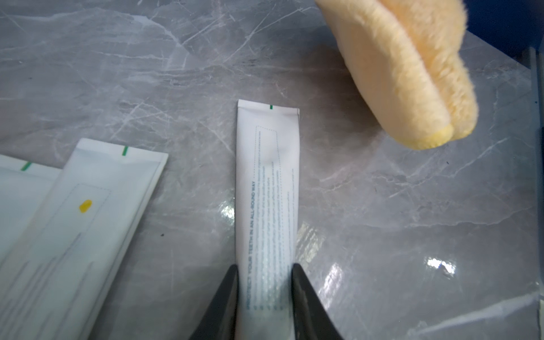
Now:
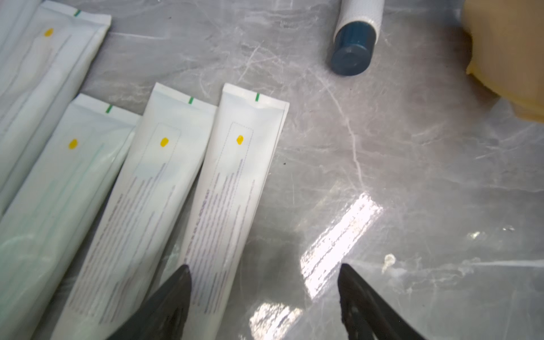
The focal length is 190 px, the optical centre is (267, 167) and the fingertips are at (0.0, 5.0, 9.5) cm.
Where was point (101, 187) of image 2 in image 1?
out of view
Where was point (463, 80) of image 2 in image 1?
[361, 123]
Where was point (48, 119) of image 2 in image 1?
out of view
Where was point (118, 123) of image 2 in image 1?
out of view
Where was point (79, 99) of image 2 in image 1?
out of view
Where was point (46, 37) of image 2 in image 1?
out of view
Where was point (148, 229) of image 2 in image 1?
out of view
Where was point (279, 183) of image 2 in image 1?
[152, 264]
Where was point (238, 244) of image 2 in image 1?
out of view
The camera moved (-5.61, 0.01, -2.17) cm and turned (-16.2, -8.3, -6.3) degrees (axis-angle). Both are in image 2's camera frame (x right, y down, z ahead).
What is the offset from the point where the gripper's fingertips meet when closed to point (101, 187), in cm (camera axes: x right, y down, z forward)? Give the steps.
Same point in image 1: out of view, so can't triangulate
Depth ≈ 11.8 cm
Right of the camera = (x - centre x) · depth / focal length = (101 - 267) · 11.8 / 190 = -10.3 cm
Down from the camera = (y - centre y) · depth / focal length = (187 - 167) · 11.8 / 190 = 1.2 cm
From the fingertips = (right, down, depth) - fingertips = (-10.3, 1.2, 11.8) - (0.0, 5.0, 9.5) = (-10.3, -3.8, 2.3) cm
Between the fingers? no
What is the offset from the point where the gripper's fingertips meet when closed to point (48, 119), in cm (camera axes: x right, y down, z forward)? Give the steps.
Same point in image 1: out of view, so can't triangulate
Depth ≈ 11.2 cm
Right of the camera ≈ -13.0 cm
Down from the camera ≈ -2.7 cm
From the fingertips = (right, down, depth) - fingertips = (-13.0, -2.7, 11.2) - (0.0, 5.0, 9.5) = (-13.0, -7.7, 1.7) cm
Between the fingers? no
